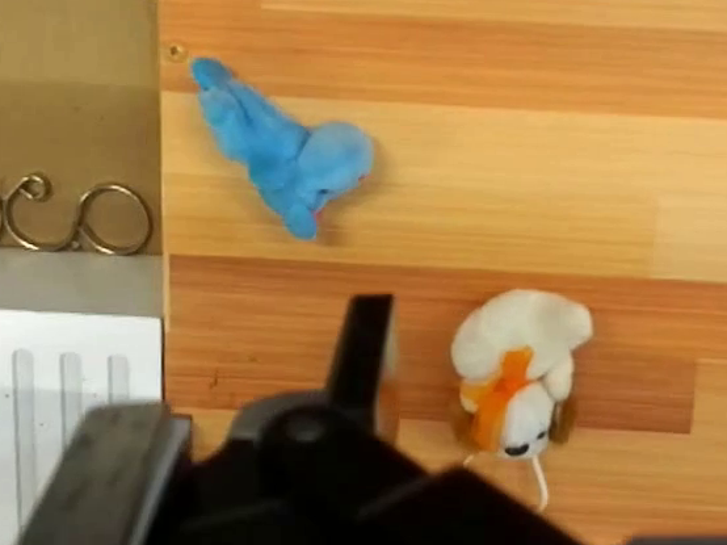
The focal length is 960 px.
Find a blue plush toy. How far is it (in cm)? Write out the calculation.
Location: (310, 163)
Edge pixels: (191, 70), (340, 193)
Span in the image = √((340 − 191)² + (193 − 70)²) = 193 px
True span ≈ 6.6 cm
Depth = focal length × true span / span in the image = 960 × 6.6 / 193 = 32.8 cm
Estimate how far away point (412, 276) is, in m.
0.37
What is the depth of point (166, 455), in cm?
10.7
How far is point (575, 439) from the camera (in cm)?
38.0
